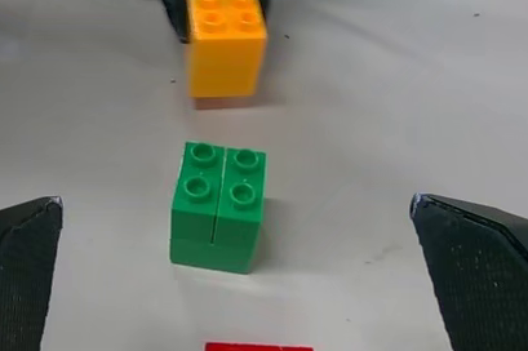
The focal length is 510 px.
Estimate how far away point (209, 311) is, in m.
0.179
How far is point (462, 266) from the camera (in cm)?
8.4
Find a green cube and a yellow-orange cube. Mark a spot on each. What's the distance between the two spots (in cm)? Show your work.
Green cube: at (203, 161), depth ≈ 17.4 cm
Yellow-orange cube: at (229, 34), depth ≈ 21.2 cm
Difference across the image ≈ 5.4 cm
Depth difference = 21.2 - 17.4 = 3.8 cm
Total distance = √(difference across the image² + depth difference²) = √(5.4² + 3.8²) = 6.6 cm
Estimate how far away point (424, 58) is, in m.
0.278
